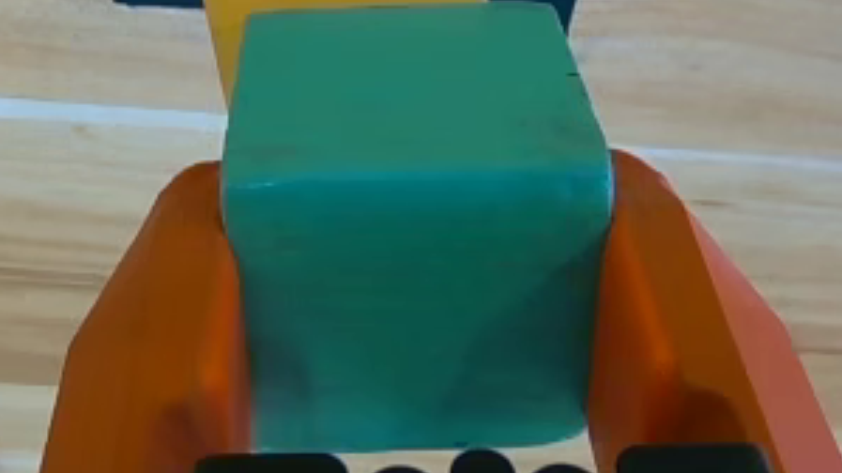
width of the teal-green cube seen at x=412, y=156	4 centimeters
